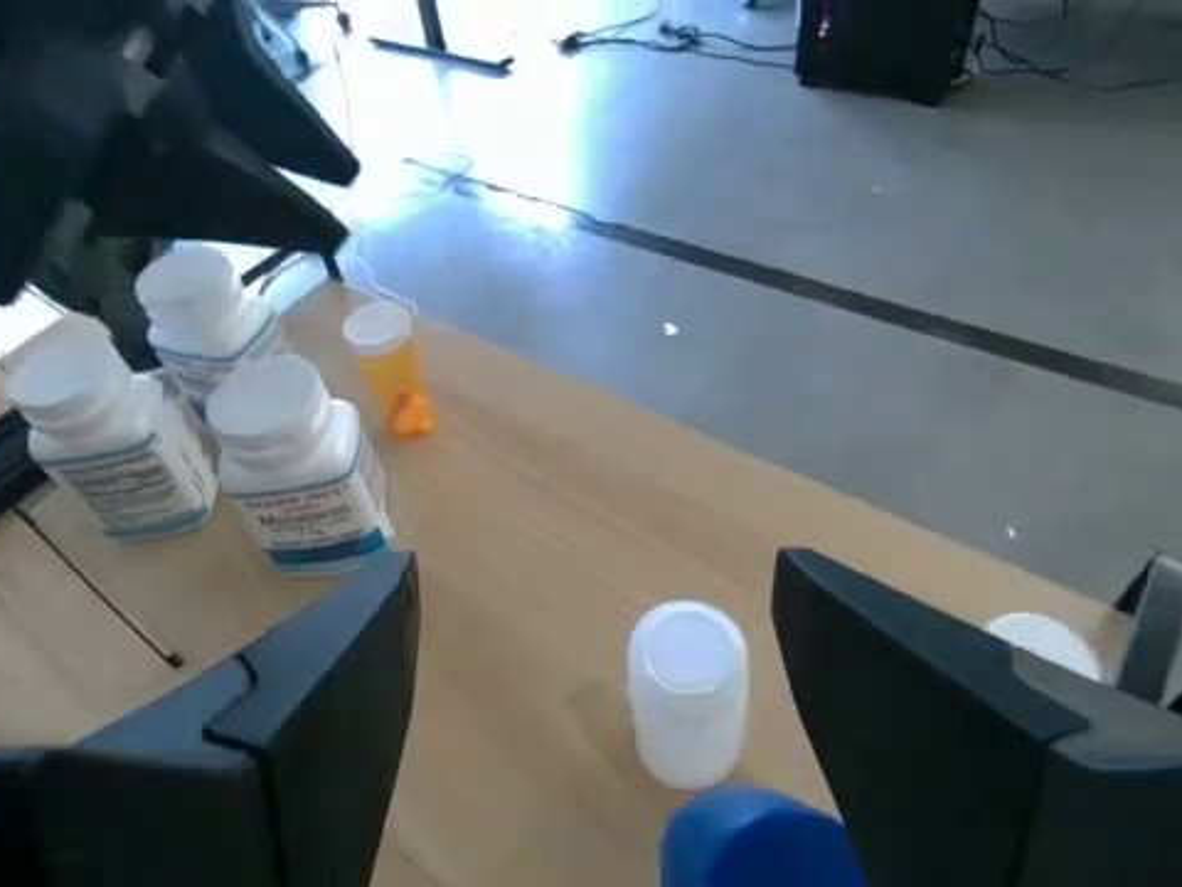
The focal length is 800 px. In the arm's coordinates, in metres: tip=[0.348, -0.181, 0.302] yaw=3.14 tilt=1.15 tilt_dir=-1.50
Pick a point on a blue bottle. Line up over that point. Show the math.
Blue bottle: pixel (764, 846)
Where the gripper would land: (653, 818)
Offset right in the picture ≈ 0.021 m
Offset up in the picture ≈ -0.012 m
Picture right, in the arm's axes = (cos(yaw), sin(yaw)) = (cos(3.14), sin(3.14)) = (-1.000, 0.002)
Picture up, in the arm's axes = (-sin(yaw), cos(yaw)) = (-0.002, -1.000)
Move = offset right × picture right + offset up × picture up = 0.021 × (-1.000, 0.002) + (-0.012) × (-0.002, -1.000) = (-0.021, 0.012) m
New position = tip + move = (0.348, -0.181) + (-0.021, 0.012) = (0.327, -0.169) m
Distance to move = √((-0.021)² + 0.012²) = 0.024 m
Lined up before moving (within 0.02 m)? 0.024 ≥ 0.02, so no
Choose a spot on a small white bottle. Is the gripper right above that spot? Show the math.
Small white bottle: pixel (688, 691)
Where the gripper would land: (653, 818)
Offset right in the picture ≈ 0.012 m
Offset up in the picture ≈ 0.034 m
Picture right, in the arm's axes = (cos(yaw), sin(yaw)) = (cos(3.14), sin(3.14)) = (-1.000, 0.002)
Picture up, in the arm's axes = (-sin(yaw), cos(yaw)) = (-0.002, -1.000)
Move = offset right × picture right + offset up × picture up = 0.012 × (-1.000, 0.002) + 0.034 × (-0.002, -1.000) = (-0.012, -0.034) m
New position = tip + move = (0.348, -0.181) + (-0.012, -0.034) = (0.336, -0.215) m
Distance to move = √((-0.012)² + (-0.034)²) = 0.036 m
Lined up (within 0.02 m)? 0.036 ≥ 0.02, so no
